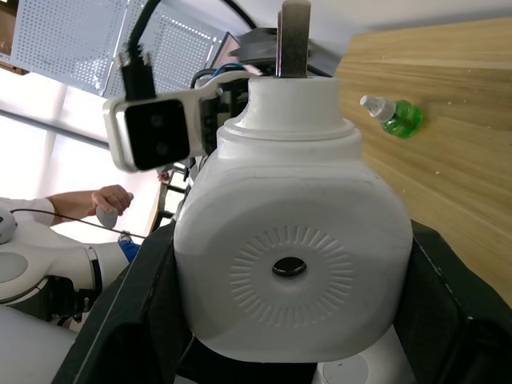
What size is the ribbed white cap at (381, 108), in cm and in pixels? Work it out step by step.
Real span ≈ 4.6 cm
Edge pixels: (361, 98), (393, 114)
Span in pixels = √((393 − 361)² + (114 − 98)²) = 36 px
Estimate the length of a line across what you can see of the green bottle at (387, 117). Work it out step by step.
Real span ≈ 3.7 cm
Edge pixels: (383, 127), (396, 101)
Span in pixels = √((396 − 383)² + (127 − 101)²) = 29 px
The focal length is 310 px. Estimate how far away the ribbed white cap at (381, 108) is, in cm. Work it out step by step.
Distance from the camera = focal length × real span / span in pixels = 310 × 4.6 / 36 = 39.6 cm
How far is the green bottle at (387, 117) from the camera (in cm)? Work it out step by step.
Distance from the camera = focal length × real span / span in pixels = 310 × 3.7 / 29 = 39.6 cm
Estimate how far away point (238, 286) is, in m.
0.075
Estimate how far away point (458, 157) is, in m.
0.349
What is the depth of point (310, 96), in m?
0.070
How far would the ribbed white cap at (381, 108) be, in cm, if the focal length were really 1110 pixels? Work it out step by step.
Distance from the camera = focal length × real span / span in pixels = 1110 × 4.6 / 36 = 141.8 cm
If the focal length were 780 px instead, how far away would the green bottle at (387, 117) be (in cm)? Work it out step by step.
Distance from the camera = focal length × real span / span in pixels = 780 × 3.7 / 29 = 99.5 cm
